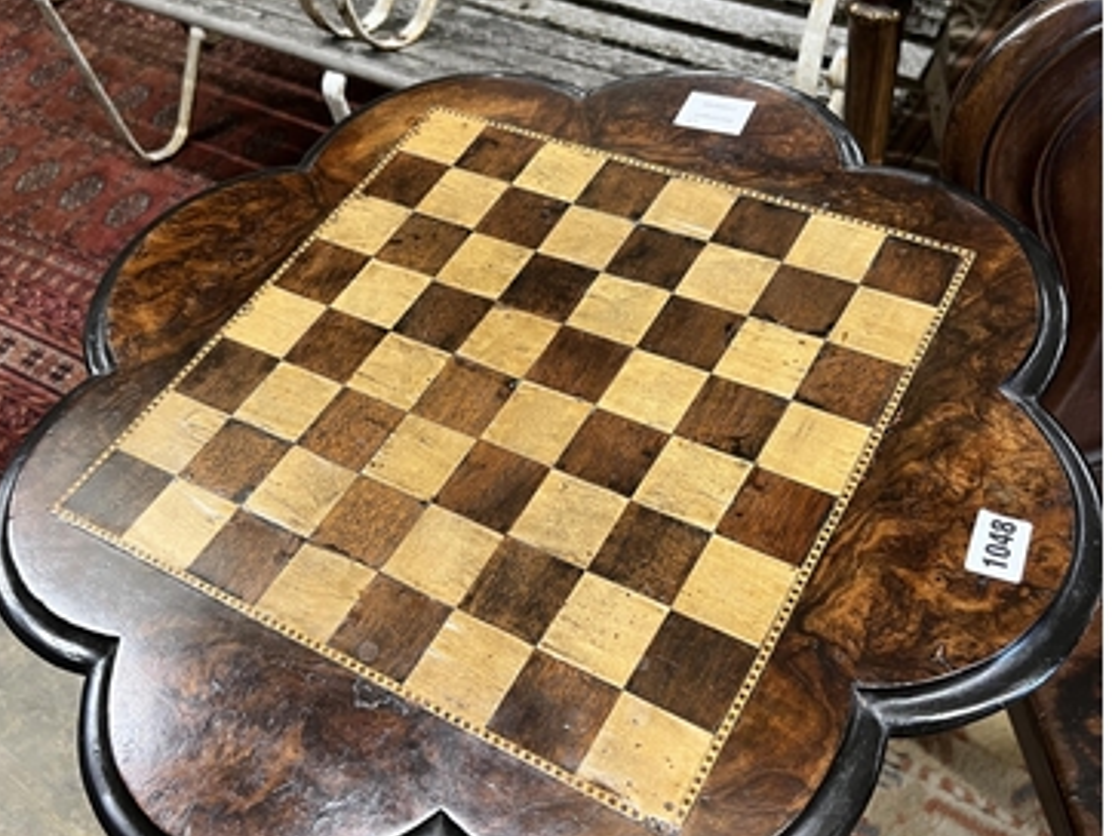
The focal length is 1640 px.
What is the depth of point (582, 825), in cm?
72.4
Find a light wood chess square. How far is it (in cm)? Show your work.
Position in the image: (646, 757)
Opposite edges: (603, 729), (692, 788)
Size in pixels = sqrt((692 - 603)**2 + (788 - 729)**2) = 107 px
Actual size ~ 4.8 cm
Distance from the camera = focal length * actual size / size in pixels = 1640 * 4.8 / 107 = 73.6 cm
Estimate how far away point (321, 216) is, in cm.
101.0
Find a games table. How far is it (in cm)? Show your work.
Position in the image: (551, 511)
Opposite edges: (16, 622), (1039, 410)
Size in pixels = sqrt((1039 - 16)**2 + (622 - 410)**2) = 1045 px
Actual size ~ 52.9 cm
Distance from the camera = focal length * actual size / size in pixels = 1640 * 52.9 / 1045 = 83.0 cm
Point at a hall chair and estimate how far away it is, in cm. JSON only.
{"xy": [1052, 195], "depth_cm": 98.6}
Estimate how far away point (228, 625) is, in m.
0.809
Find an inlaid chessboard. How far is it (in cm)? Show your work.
Position in the image: (536, 444)
Opposite edges: (56, 511), (916, 364)
Size in pixels = sqrt((916 - 56)**2 + (511 - 364)**2) = 872 px
Actual size ~ 45.9 cm
Distance from the camera = focal length * actual size / size in pixels = 1640 * 45.9 / 872 = 86.3 cm
